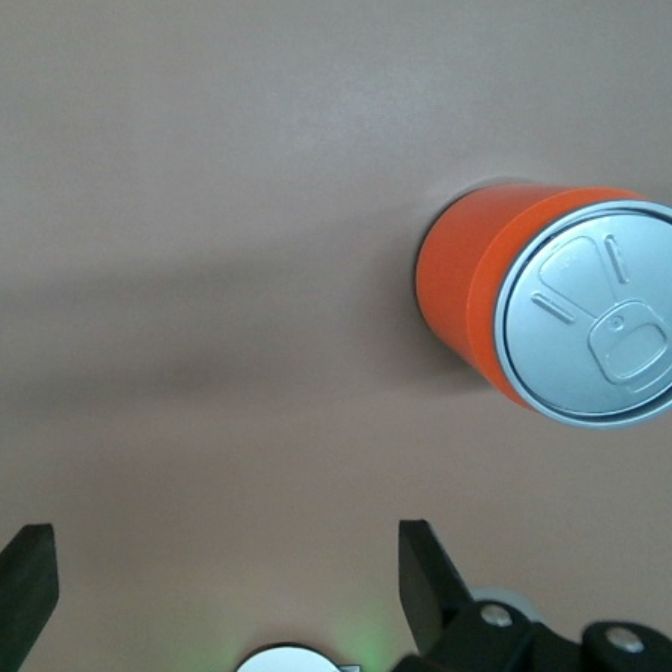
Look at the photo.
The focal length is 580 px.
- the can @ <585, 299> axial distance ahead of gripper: 24.2 centimeters
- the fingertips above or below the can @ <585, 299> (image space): Below
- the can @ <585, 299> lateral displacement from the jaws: Right: 23.4 centimeters
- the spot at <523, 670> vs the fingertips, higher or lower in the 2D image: Lower
